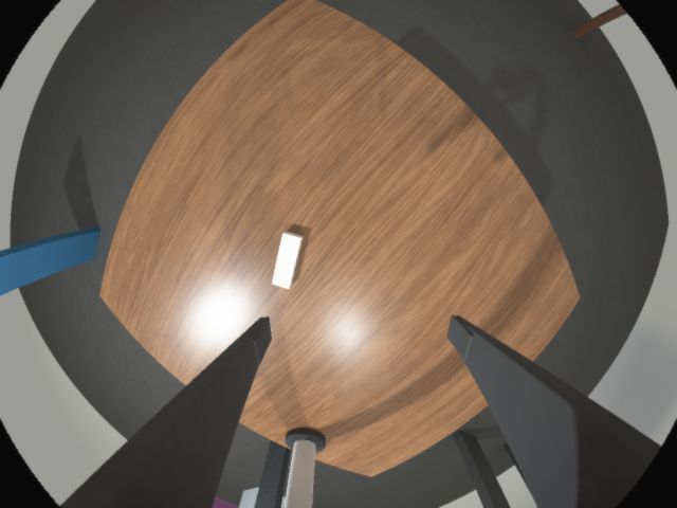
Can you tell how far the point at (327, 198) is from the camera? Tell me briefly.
About 299 mm.

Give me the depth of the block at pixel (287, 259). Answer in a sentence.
Its depth is about 299 mm.

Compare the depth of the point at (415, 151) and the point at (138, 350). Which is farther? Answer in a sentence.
That's the point at (138, 350).

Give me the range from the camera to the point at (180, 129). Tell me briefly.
About 271 mm from the camera.

